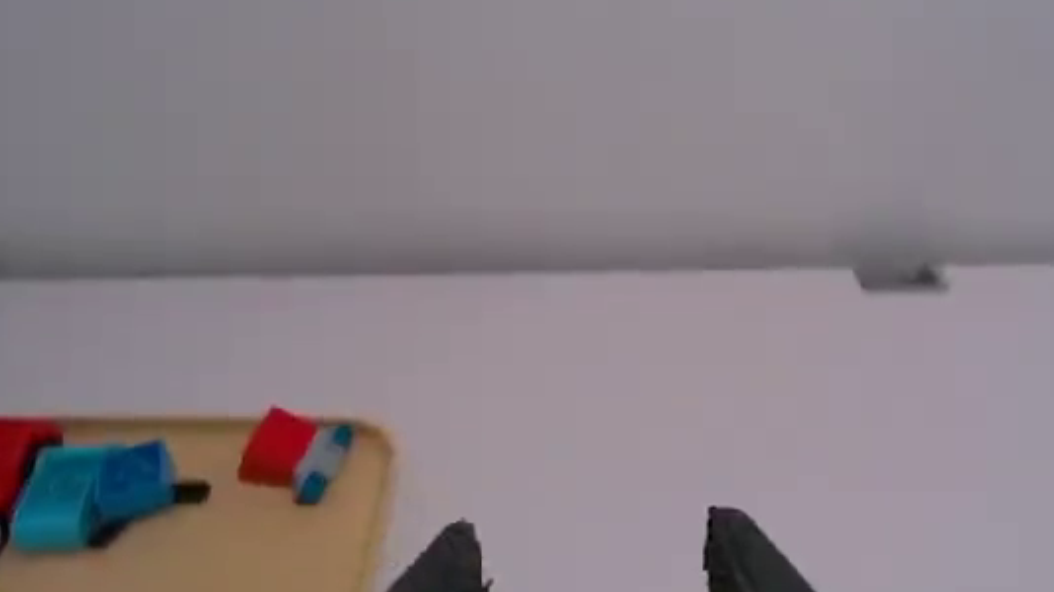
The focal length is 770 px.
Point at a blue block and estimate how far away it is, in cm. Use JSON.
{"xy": [135, 482], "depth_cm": 40.1}
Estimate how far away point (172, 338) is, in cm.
51.9
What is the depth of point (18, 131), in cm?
51.7
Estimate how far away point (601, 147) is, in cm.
54.5
